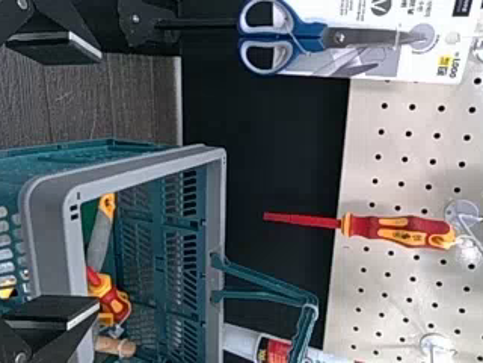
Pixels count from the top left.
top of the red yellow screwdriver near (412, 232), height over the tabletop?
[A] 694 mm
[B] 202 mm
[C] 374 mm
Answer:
[C]
